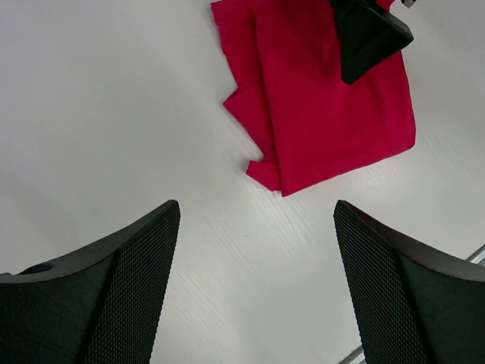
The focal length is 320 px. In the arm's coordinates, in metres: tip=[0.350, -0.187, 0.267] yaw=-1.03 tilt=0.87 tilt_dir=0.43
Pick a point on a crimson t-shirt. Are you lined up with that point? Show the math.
Crimson t-shirt: pixel (328, 109)
Where the gripper would land if it went straight down: (232, 179)
Error right in the image: about 0.109 m
Error up in the image: about 0.082 m
Image right, in the arm's axes = (cos(yaw), sin(yaw)) = (cos(-1.03), sin(-1.03)) = (0.515, -0.857)
Image up, in the arm's axes = (-sin(yaw), cos(yaw)) = (0.857, 0.515)
Move = error right * image right + error up * image up = 0.109 * (0.515, -0.857) + 0.082 * (0.857, 0.515) = (0.126, -0.051) m
New position = tip + move = (0.350, -0.187) + (0.126, -0.051) = (0.476, -0.238) m
Distance to move = sqrt(0.126^2 + (-0.051)^2) = 0.136 m
Lined up (within 0.02 m)? 0.136 >= 0.02, so no
